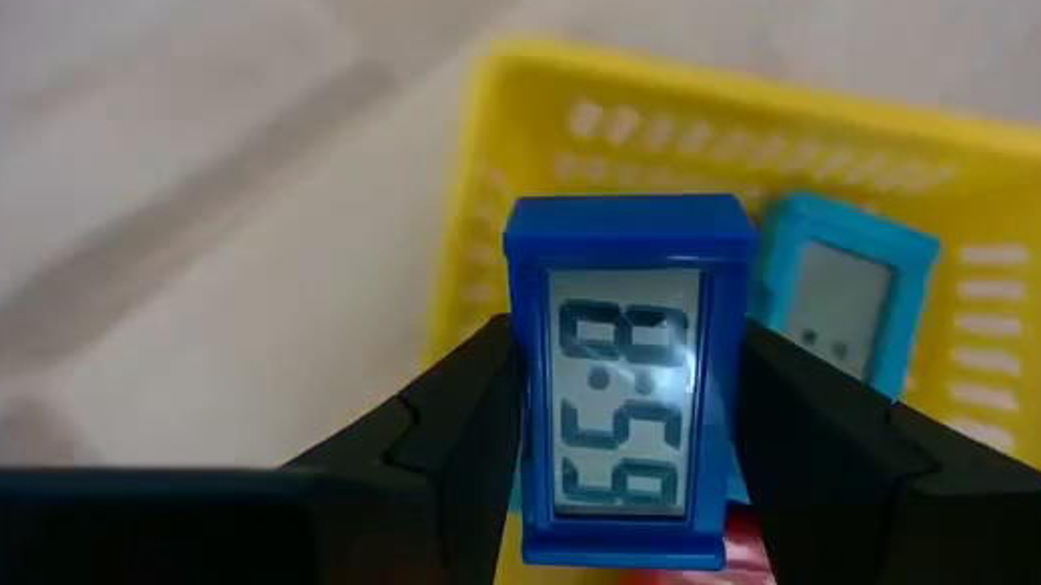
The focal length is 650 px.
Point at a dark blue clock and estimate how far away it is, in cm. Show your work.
Pixel: (627, 263)
Edge pixels: (529, 381), (733, 381)
Apparent size = 733 - 529 = 204 px
True size: about 2.9 cm
Distance from the camera = focal length * true size / apparent size = 650 * 2.9 / 204 = 9.2 cm
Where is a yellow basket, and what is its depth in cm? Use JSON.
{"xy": [609, 111], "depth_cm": 11.7}
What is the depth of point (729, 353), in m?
0.093
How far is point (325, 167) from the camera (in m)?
0.149
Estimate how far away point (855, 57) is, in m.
0.168
